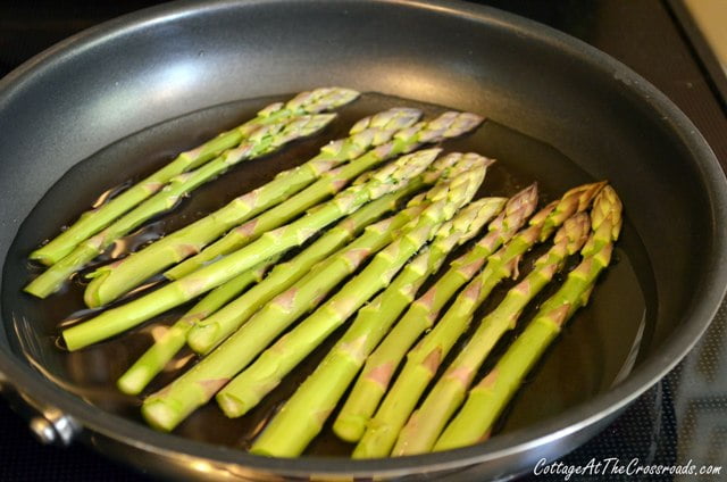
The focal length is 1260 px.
If I'm looking through this camera, how far away is the asparagus spear seen at <247, 255>? (Unit: centimeters)

46.9 cm

